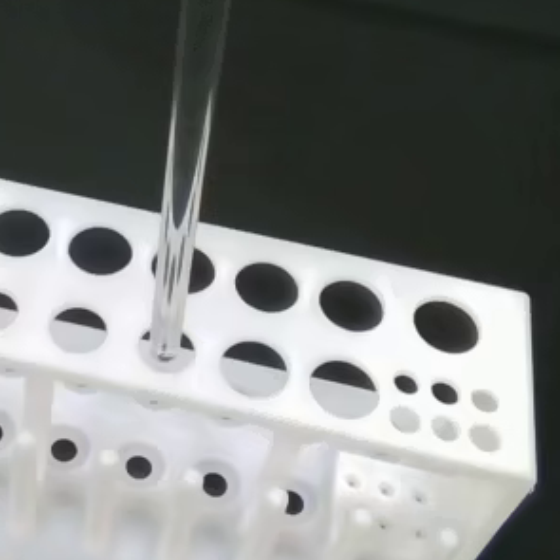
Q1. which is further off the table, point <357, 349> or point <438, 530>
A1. point <357, 349>

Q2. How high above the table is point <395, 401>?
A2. 0.086 metres

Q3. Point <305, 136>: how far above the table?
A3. 0.000 metres

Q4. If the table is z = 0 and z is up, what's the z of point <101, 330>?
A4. 0.081 metres

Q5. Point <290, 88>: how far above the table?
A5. 0.000 metres

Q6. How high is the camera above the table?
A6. 0.403 metres

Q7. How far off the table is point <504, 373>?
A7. 0.085 metres

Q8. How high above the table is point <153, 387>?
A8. 0.088 metres

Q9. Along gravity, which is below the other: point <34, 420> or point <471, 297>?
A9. point <34, 420>

